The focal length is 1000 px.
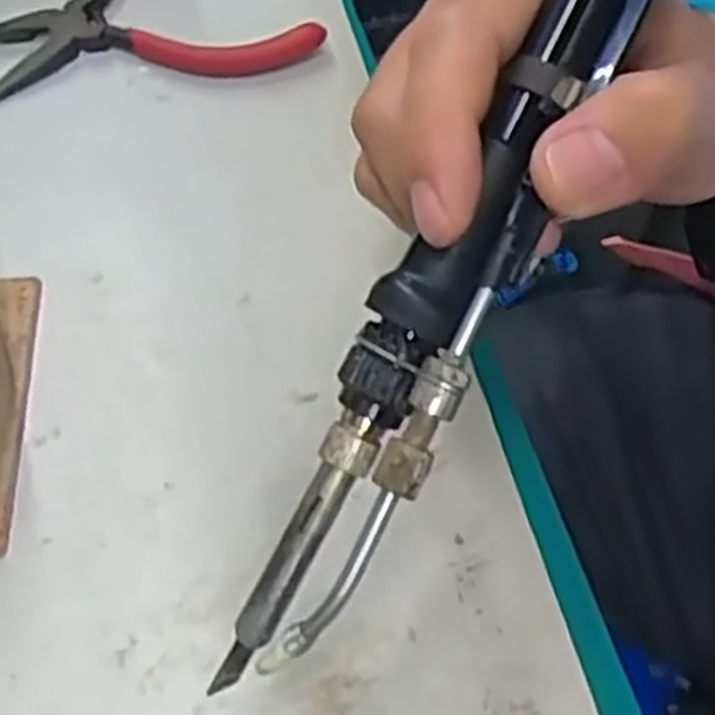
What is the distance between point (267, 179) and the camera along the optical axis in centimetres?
33.2

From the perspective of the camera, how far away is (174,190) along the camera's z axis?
332 mm

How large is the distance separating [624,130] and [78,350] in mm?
179

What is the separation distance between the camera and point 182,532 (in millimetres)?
281

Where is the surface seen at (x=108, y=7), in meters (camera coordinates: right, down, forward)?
(-0.090, -0.126, 0.354)

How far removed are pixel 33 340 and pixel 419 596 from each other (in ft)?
0.452

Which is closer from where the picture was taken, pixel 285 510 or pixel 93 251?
pixel 285 510

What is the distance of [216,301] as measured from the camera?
1.020ft

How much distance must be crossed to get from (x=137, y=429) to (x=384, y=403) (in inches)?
4.14

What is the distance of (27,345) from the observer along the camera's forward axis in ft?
1.000

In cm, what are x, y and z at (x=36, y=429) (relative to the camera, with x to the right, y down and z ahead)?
(-9.2, 2.0, 29.5)

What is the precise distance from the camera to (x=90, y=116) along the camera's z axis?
0.346 meters

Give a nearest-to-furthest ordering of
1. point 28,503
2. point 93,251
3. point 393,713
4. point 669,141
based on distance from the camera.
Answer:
point 669,141 → point 393,713 → point 28,503 → point 93,251

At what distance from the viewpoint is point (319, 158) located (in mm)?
335

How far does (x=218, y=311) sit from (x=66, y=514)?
7.3 centimetres

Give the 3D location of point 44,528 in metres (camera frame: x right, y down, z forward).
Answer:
(-0.086, 0.046, 0.283)

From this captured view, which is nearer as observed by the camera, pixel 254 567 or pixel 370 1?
pixel 254 567

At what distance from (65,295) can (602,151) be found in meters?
0.182

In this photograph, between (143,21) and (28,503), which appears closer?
(28,503)

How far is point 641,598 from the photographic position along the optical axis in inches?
19.90

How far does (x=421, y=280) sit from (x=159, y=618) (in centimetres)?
12.1

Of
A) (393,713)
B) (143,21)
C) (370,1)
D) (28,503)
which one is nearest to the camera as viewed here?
(393,713)

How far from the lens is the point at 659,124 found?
0.196 meters
